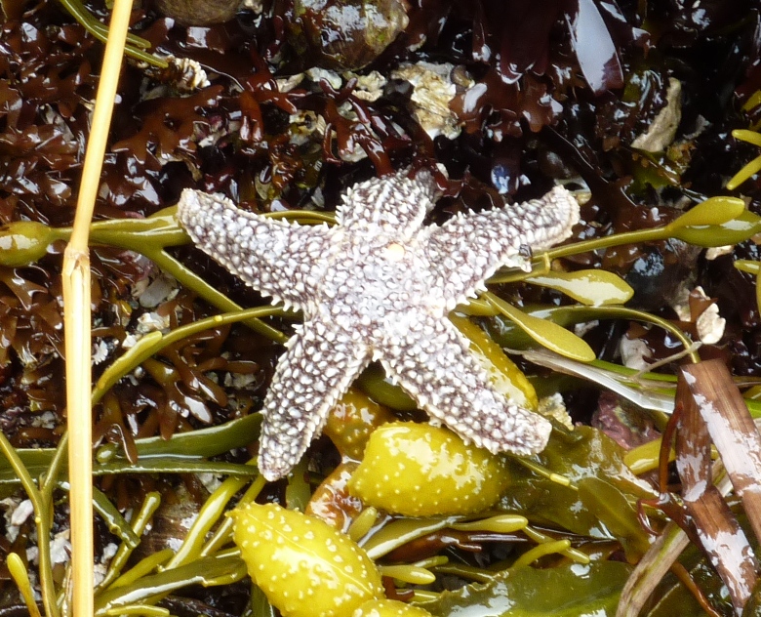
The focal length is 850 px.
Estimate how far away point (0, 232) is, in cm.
15.4
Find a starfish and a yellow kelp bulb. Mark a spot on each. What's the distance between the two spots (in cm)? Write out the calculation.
Starfish: pixel (380, 303), depth ≈ 15.9 cm
Yellow kelp bulb: pixel (425, 473), depth ≈ 15.7 cm
Gap across the image ≈ 3.3 cm
Depth gap = 15.9 - 15.7 = 0.2 cm
Distance = √(gap across the image² + depth gap²) = √(3.3² + 0.2²) = 3.3 cm
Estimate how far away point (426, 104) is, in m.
0.170
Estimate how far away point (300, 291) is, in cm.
16.0
